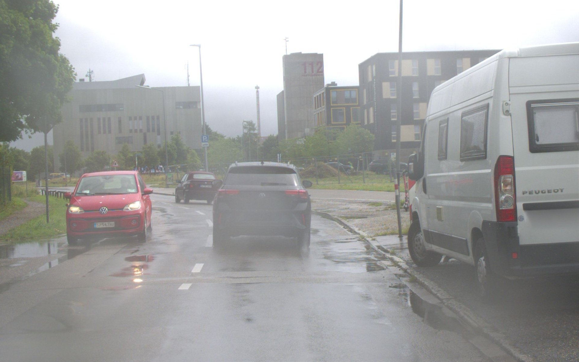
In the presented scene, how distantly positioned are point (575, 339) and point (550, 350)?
2.88 ft

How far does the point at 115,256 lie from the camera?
17.6m

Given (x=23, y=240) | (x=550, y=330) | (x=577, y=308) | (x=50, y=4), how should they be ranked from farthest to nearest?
(x=50, y=4)
(x=23, y=240)
(x=577, y=308)
(x=550, y=330)

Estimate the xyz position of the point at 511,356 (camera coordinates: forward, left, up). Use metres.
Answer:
(8.18, -1.75, -1.37)

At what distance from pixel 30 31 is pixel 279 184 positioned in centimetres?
1821

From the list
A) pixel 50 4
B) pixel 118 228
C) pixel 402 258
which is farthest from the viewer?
pixel 50 4

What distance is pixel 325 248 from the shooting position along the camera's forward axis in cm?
1764

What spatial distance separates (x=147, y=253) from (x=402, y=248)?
692 cm

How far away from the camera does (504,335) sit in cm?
867

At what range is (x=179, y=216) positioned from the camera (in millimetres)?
17618

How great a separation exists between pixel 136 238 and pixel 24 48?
46.3ft

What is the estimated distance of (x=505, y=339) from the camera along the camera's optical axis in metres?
8.95

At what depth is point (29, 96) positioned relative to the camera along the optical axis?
111 feet

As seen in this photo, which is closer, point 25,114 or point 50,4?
point 25,114

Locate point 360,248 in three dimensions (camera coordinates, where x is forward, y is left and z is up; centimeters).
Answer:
(1729, -118, -111)

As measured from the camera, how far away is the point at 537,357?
25.4 ft

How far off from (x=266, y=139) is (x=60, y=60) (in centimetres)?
1797

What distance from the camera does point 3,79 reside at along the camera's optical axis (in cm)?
3518

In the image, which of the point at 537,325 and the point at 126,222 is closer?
the point at 537,325

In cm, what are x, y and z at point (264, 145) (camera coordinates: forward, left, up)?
(1767, 42, 59)

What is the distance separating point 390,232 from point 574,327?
12299 millimetres

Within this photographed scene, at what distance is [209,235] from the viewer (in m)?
17.7

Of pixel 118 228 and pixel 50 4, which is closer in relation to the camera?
pixel 118 228
